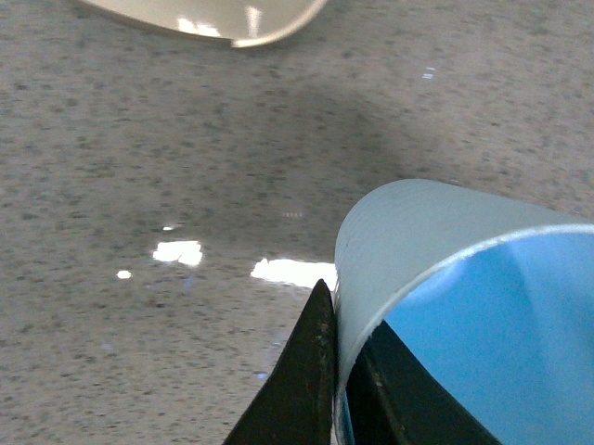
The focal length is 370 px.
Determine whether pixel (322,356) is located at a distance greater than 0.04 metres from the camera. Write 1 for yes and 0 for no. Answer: 1
